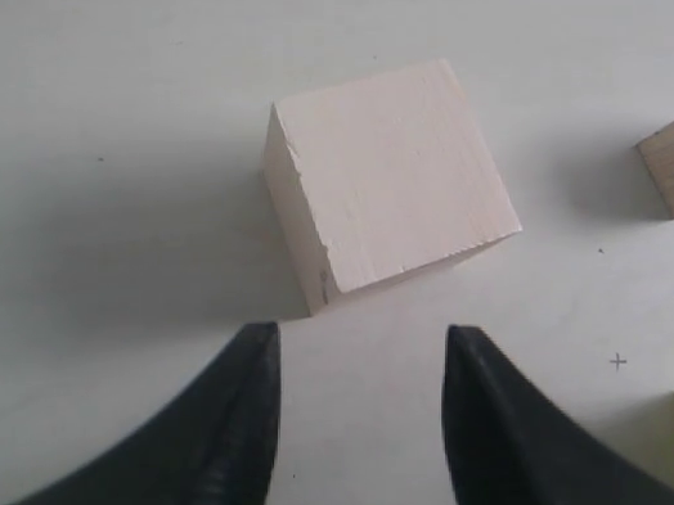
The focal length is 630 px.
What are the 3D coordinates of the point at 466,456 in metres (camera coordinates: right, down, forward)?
(0.021, 0.032, 0.104)

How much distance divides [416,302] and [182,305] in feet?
0.368

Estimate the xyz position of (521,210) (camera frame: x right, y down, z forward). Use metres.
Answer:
(0.100, -0.023, 0.338)

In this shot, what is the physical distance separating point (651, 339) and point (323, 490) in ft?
0.612

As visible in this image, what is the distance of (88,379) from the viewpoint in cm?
28.5

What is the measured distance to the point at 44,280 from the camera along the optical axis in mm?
290

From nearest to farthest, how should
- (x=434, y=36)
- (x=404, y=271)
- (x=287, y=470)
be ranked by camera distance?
(x=404, y=271), (x=287, y=470), (x=434, y=36)

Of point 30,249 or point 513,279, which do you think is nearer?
point 30,249

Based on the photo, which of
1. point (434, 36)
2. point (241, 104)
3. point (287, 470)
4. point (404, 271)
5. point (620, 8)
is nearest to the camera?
point (404, 271)

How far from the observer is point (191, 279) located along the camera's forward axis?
301 mm

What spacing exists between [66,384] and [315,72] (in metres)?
0.192

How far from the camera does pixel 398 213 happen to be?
24.1 centimetres

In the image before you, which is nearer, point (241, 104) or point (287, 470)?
point (287, 470)

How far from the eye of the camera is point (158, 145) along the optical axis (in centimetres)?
31.2

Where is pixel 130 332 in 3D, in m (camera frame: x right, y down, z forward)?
(-0.092, 0.035, 0.292)

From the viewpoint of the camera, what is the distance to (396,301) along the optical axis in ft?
1.036

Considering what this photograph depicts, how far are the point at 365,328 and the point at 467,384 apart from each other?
21.0 centimetres

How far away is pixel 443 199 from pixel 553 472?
18.0 cm

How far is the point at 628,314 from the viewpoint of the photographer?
0.336 m

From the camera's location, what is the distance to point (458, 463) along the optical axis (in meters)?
0.109

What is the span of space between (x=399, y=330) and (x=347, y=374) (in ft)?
0.108

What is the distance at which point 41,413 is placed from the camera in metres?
0.279

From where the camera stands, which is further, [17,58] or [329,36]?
[329,36]
